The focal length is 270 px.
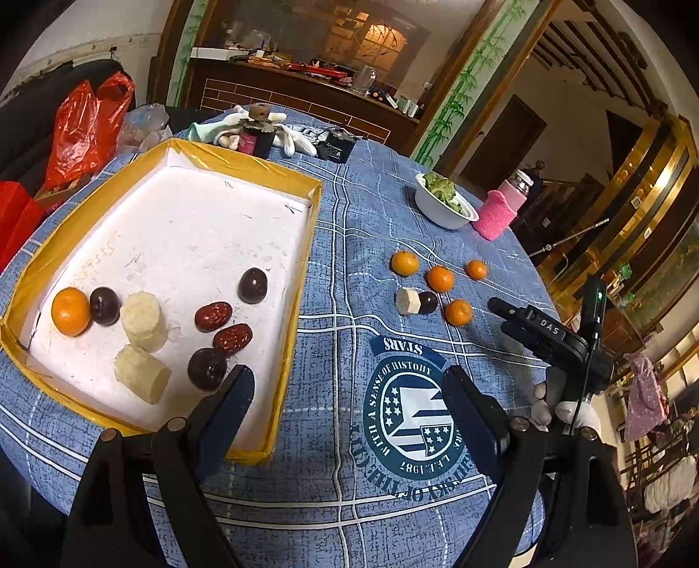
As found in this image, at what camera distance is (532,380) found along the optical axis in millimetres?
314

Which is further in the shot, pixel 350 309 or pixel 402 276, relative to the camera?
pixel 402 276

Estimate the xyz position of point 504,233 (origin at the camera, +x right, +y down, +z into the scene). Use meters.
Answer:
(0.438, -0.170, 0.649)

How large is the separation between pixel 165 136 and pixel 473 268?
1.047 metres

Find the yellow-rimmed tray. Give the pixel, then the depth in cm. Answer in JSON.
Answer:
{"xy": [302, 258], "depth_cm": 24.0}

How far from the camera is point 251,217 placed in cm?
28.6

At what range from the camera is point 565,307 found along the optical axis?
1.856m

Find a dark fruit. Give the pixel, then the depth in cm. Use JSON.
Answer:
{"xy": [428, 302], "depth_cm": 29.2}

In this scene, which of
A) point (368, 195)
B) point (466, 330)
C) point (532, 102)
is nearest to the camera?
point (466, 330)

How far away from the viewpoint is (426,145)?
1291 millimetres

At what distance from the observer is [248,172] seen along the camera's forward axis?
0.309m

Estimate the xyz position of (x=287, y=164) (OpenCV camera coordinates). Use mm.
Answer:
(-99, -213, 395)

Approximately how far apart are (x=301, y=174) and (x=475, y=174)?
4.806m

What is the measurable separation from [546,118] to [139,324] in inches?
229.92

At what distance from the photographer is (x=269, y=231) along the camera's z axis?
284 mm

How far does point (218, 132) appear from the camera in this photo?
342mm

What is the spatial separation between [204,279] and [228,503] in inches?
7.00

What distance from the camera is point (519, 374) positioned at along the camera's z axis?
0.309m

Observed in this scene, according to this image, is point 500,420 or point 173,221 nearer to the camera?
point 500,420
